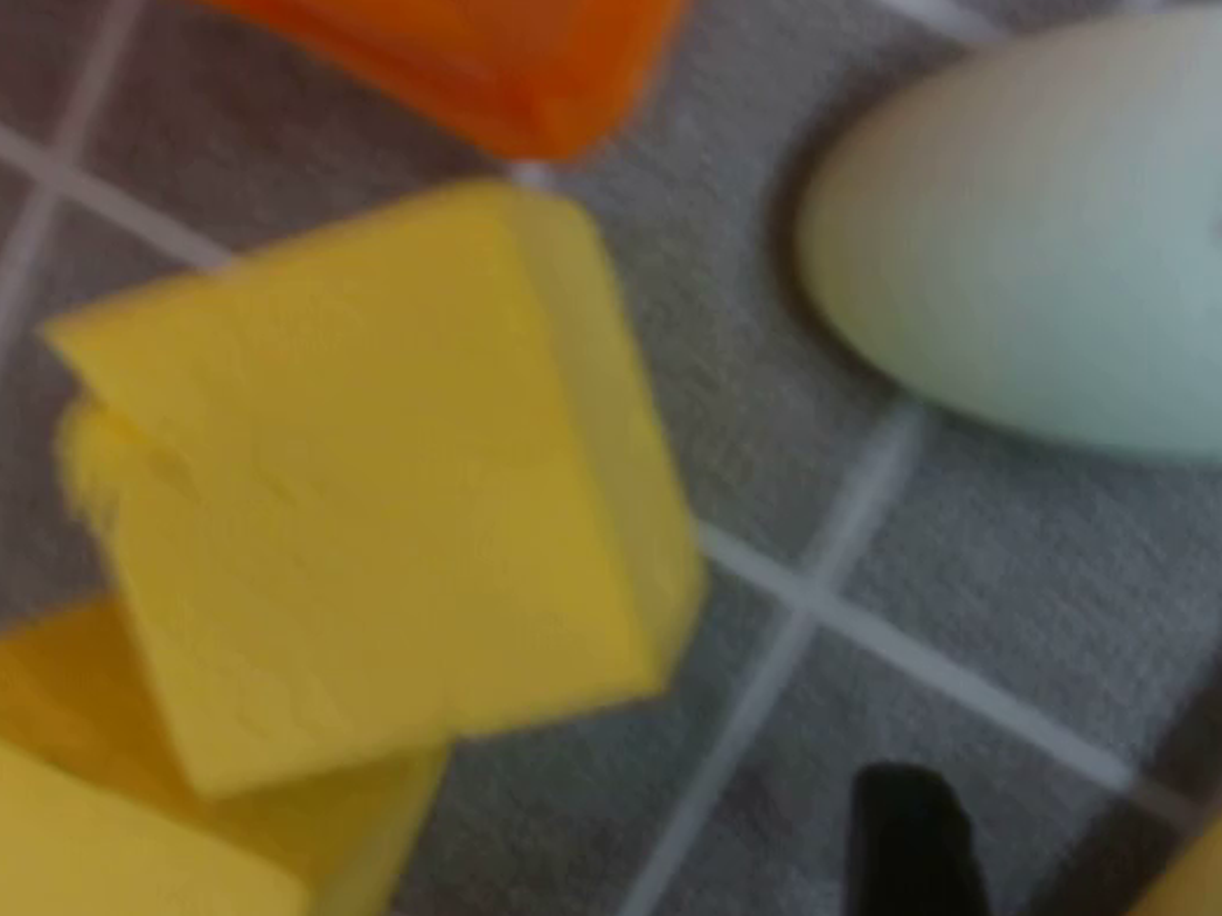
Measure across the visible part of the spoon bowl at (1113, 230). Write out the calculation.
Real size ~ 3.6 cm
Edge pixels: (1091, 22), (1091, 449)
Apparent size = 449 - 22 = 427 px
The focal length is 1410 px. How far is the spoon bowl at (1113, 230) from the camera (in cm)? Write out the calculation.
Depth = focal length * real size / apparent size = 1410 * 3.6 / 427 = 11.9 cm
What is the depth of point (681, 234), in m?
0.136
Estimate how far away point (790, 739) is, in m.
0.144
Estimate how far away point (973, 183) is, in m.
0.121
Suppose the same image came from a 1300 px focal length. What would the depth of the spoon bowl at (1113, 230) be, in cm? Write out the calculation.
Depth = focal length * real size / apparent size = 1300 * 3.6 / 427 = 11.0 cm
